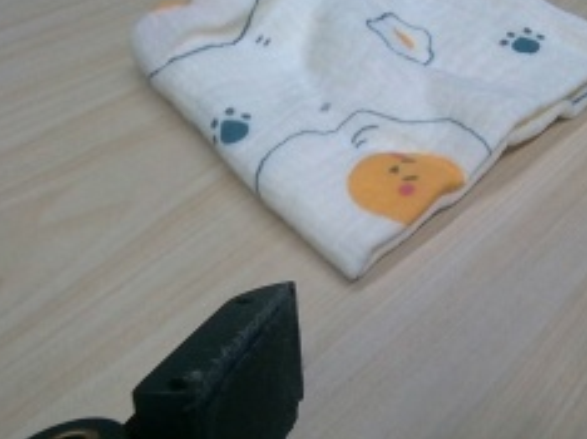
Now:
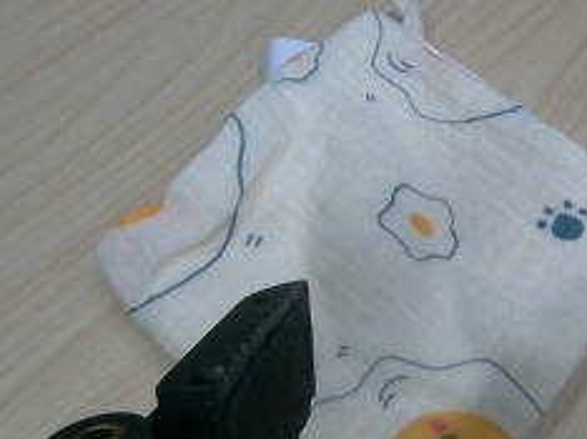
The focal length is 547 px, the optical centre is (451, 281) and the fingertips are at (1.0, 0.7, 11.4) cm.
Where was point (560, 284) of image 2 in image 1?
[516, 78]
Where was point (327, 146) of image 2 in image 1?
out of view
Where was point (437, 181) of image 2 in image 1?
[421, 17]
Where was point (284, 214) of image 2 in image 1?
[291, 27]
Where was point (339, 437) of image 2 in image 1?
[315, 156]
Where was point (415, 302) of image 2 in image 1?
[391, 75]
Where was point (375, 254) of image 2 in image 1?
[361, 41]
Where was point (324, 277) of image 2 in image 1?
[317, 62]
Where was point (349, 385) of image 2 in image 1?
[328, 127]
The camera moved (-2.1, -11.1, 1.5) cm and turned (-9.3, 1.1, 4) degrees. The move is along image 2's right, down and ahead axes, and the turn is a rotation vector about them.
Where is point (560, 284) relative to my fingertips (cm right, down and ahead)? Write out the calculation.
Same point in image 1: (516, 78)
Lens distortion: small
Without the rotation = (516, 78) rotated by (9.3, -1.1, -4) degrees = (491, -34)
Shift in y = -34 - 284 = -318 px
Pixels from centre = -34 - 281 = -315 px
Depth = (focal length * move down - pixels from centre * move ahead) / shift = (547 * (-11.1) - (-315) * 1.5) / (-318) = (-6071.7 - (-472.5)) / (-318) = -5599.2 / (-318) = 17.6 cm
Right of the camera = (x - centre x) * depth / focal length = (560 - 451) * 17.6 / 547 = 3.5 cm
Down from the camera = (y - centre y) * depth / focal length = (284 - 281) * 17.6 / 547 = 0.1 cm
From the fingertips = (right, down, depth) - fingertips = (3.5, 0.1, 17.6) - (1.0, 0.7, 11.4) = (2.5, -0.6, 6.2) cm
Between the fingers? no
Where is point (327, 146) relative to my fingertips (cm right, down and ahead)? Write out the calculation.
Same point in image 1: out of view, so can't triangulate
Depth by eye: about 19.2 cm
Right of the camera = (x - centre x) * depth / focal length = (327 - 451) * 19.2 / 547 = -4.4 cm
Down from the camera = (y - centre y) * depth / focal length = (146 - 281) * 19.2 / 547 = -4.7 cm
From the fingertips = (right, down, depth) - fingertips = (-4.4, -4.7, 19.2) - (1.0, 0.7, 11.4) = (-5.4, -5.4, 7.8) cm
Between the fingers? no
